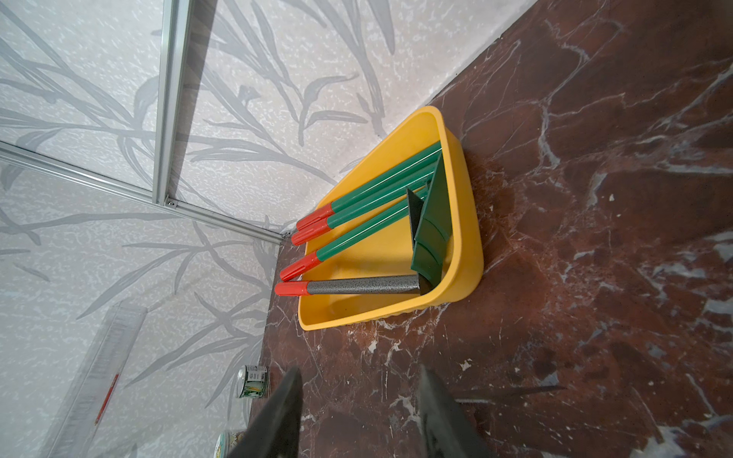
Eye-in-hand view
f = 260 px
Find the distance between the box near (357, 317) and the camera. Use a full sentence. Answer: The range from the camera to the box near (357, 317) is 33.1 centimeters.
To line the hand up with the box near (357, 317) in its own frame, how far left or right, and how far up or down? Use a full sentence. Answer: To center the box near (357, 317) on the tool axis, the gripper moves 0.3 centimeters left and 15.3 centimeters down.
